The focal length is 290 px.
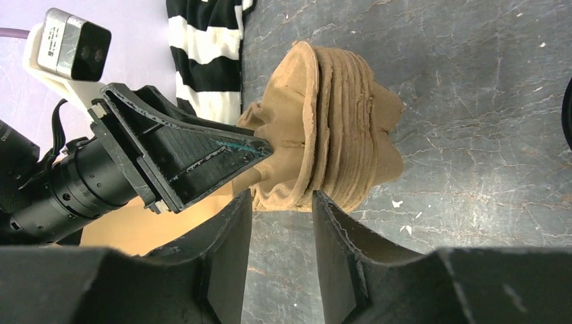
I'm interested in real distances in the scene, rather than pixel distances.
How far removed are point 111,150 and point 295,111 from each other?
13.8 centimetres

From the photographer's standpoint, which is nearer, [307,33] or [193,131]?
[193,131]

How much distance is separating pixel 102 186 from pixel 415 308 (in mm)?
236

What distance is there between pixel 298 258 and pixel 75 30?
1.106 ft

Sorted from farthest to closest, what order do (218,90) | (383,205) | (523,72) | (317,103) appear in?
1. (218,90)
2. (383,205)
3. (523,72)
4. (317,103)

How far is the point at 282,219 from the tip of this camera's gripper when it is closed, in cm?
27.7

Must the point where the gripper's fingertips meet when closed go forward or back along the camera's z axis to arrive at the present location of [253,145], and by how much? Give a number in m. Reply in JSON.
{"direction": "forward", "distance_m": 0.077}

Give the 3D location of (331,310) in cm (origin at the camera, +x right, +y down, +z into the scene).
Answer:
(1.4, 4.5, 8.8)

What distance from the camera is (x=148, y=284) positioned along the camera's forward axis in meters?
0.043

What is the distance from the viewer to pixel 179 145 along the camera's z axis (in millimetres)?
215

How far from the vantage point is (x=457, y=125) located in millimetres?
226

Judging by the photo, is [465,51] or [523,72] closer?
[523,72]

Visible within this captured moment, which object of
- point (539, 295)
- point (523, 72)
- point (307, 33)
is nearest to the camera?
point (539, 295)

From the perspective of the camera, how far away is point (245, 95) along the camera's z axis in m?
0.485

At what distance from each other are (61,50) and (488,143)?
11.86 inches

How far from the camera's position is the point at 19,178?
0.213 metres

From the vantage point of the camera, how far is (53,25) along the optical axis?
187mm

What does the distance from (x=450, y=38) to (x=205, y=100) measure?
1.224 ft

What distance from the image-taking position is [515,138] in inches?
7.76

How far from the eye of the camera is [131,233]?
1.297ft

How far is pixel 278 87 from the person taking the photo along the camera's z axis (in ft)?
0.722

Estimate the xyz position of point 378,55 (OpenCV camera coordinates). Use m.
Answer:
(0.090, -0.103, 0.279)

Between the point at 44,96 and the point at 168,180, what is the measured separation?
1.703 feet

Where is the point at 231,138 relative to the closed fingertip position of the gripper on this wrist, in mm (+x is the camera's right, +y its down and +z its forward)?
(-39, -35, 72)

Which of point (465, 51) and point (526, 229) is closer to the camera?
point (526, 229)

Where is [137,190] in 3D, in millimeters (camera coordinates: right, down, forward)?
(-107, 20, 212)

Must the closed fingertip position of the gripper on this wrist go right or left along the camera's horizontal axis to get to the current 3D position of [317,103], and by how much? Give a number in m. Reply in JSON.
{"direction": "right", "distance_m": 0.019}
